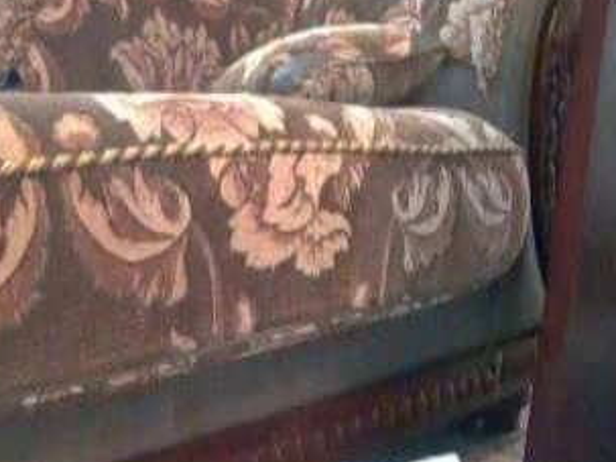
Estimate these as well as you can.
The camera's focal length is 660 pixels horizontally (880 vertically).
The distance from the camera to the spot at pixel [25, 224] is 56.8 centimetres.
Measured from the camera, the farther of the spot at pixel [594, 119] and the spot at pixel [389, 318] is the spot at pixel [389, 318].
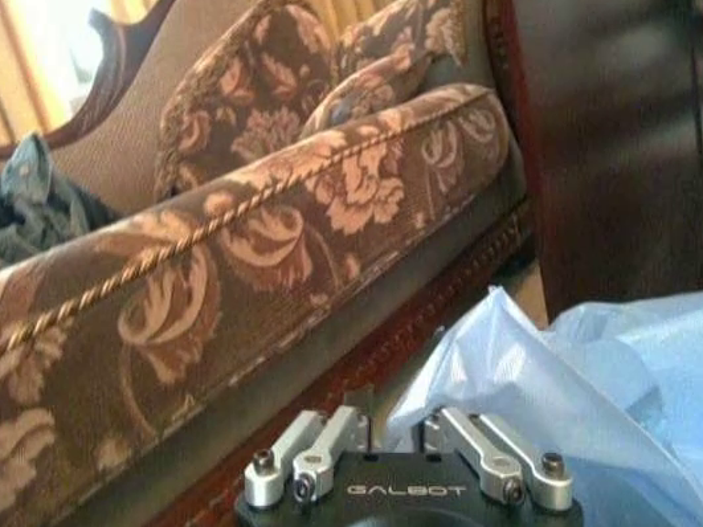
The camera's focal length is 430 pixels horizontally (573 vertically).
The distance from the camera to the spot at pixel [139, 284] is 56.1 centimetres.
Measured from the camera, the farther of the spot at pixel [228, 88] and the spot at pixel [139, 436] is the spot at pixel [228, 88].
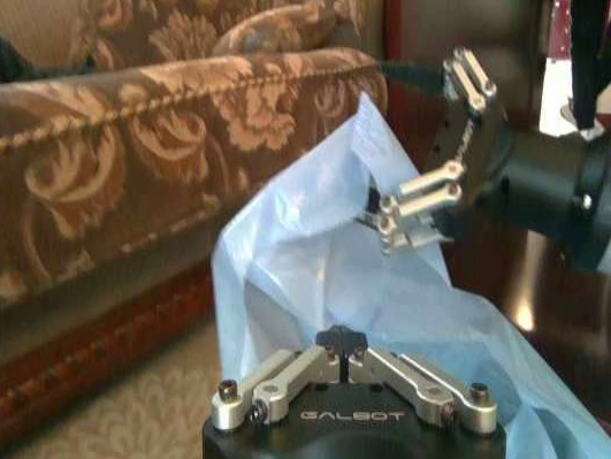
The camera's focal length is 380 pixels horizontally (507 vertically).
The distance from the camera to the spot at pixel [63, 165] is 56.1 centimetres.
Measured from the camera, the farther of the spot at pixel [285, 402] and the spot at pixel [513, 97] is the spot at pixel [513, 97].
